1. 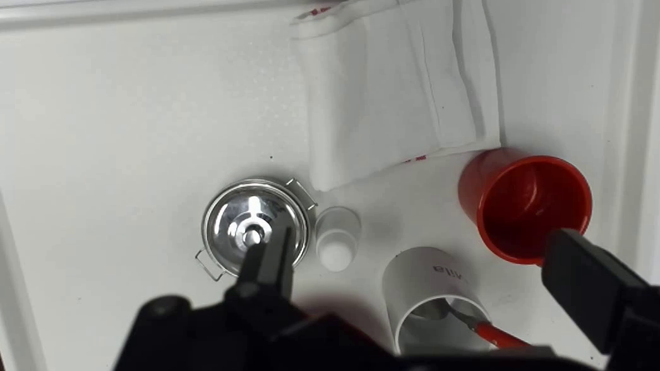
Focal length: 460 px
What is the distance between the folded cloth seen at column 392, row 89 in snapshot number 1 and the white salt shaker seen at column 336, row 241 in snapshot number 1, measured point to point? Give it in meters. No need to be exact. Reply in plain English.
Straight line: 0.14 m.
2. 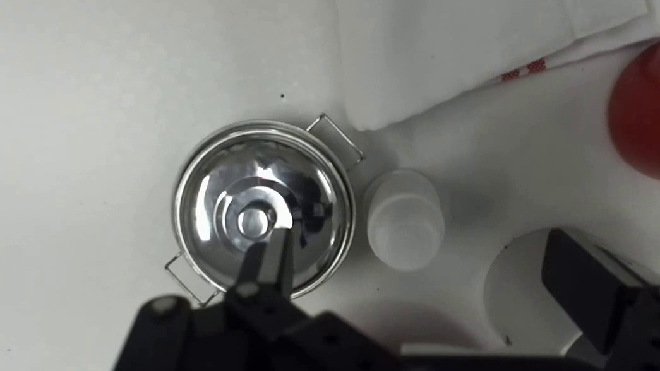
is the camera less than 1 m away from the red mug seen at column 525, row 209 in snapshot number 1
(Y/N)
Y.
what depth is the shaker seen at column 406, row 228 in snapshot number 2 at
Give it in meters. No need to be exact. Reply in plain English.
The camera is 0.21 m from the shaker seen at column 406, row 228 in snapshot number 2.
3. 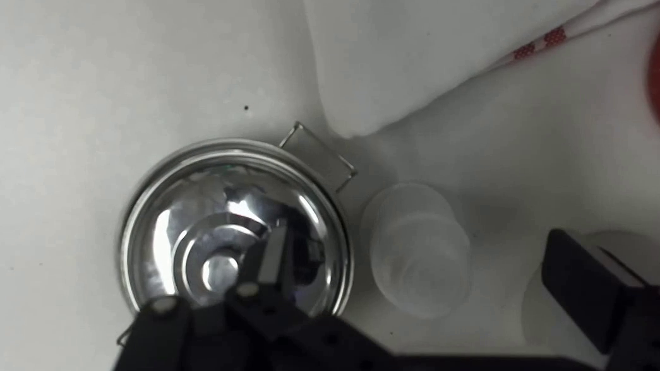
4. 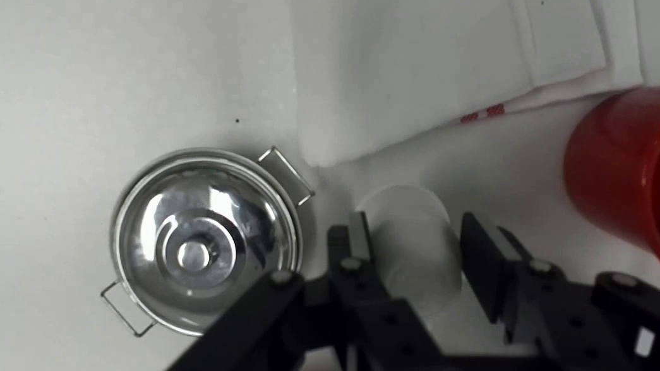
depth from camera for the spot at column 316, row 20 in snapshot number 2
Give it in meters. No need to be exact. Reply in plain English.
It's about 0.26 m away.
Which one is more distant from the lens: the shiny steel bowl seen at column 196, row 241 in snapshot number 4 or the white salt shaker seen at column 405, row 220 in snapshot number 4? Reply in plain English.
The shiny steel bowl, it's more distant.
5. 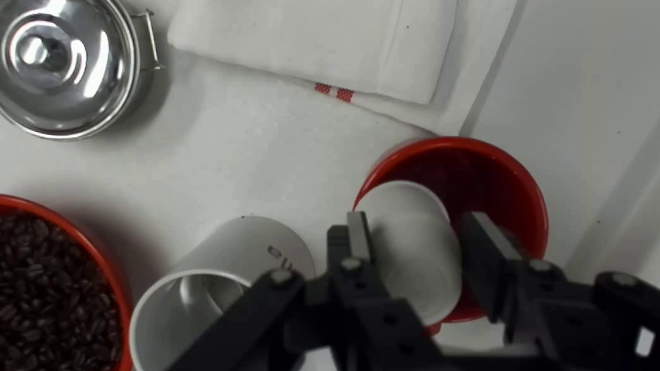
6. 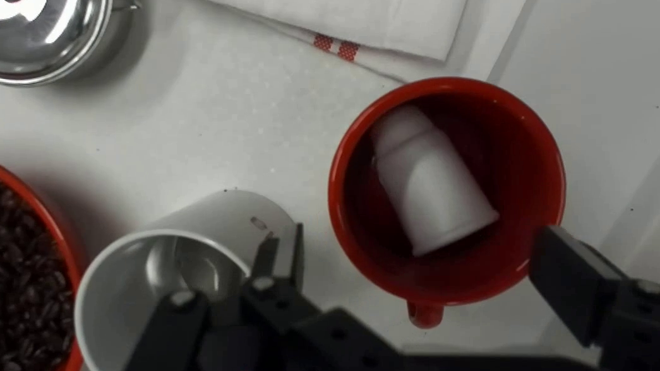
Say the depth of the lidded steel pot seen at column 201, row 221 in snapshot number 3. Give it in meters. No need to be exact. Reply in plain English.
Close to 0.19 m.
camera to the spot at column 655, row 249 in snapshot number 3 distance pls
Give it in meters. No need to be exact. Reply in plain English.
0.19 m.
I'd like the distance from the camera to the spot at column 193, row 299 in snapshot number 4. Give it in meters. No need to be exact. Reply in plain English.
I'd say 0.24 m.
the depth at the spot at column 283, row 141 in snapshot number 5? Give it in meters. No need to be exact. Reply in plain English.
The camera is 0.30 m from the spot at column 283, row 141 in snapshot number 5.
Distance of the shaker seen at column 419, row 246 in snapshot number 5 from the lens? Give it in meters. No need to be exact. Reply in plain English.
Approximately 0.15 m.
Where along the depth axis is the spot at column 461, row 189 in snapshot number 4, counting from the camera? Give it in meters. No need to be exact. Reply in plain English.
Approximately 0.26 m.
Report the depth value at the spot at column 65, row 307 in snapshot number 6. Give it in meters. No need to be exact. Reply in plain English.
Close to 0.26 m.
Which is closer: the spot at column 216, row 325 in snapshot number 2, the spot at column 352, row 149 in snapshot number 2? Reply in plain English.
the spot at column 216, row 325 in snapshot number 2
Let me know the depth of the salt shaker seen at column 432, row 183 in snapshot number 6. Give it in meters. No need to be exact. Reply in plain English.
0.21 m.
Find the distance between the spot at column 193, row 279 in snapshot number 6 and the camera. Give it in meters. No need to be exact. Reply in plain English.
Depth: 0.27 m.
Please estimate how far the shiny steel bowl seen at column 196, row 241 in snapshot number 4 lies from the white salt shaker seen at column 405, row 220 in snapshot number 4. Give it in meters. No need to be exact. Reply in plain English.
They're about 0.11 m apart.
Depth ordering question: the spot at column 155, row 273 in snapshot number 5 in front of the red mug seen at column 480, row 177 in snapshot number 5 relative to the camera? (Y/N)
N.
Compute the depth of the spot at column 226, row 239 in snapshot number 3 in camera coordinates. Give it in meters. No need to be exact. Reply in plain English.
Somewhere near 0.18 m.
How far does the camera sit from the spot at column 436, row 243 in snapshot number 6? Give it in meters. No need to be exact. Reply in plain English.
Looks like 0.21 m.
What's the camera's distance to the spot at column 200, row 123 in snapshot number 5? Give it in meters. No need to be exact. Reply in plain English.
I'd say 0.30 m.
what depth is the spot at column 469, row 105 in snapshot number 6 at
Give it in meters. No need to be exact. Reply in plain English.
It's 0.20 m away.
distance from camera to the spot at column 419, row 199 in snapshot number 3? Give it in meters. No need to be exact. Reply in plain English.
The spot at column 419, row 199 in snapshot number 3 sits about 0.19 m away.
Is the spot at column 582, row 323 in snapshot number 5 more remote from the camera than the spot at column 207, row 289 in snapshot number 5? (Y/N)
N.
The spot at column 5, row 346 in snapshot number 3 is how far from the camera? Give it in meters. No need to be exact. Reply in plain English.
It's about 0.24 m away.
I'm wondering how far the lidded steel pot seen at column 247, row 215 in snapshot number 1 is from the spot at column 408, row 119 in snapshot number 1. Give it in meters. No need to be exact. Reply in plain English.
Somewhere around 0.17 m.
